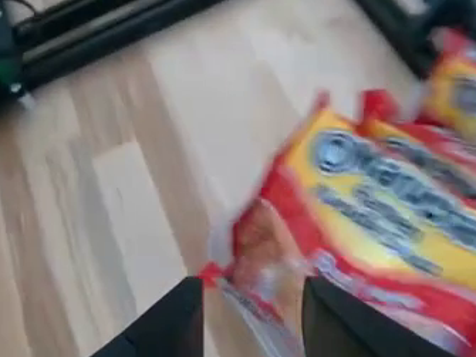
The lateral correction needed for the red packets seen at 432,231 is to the right.
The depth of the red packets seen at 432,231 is two hundred four millimetres.
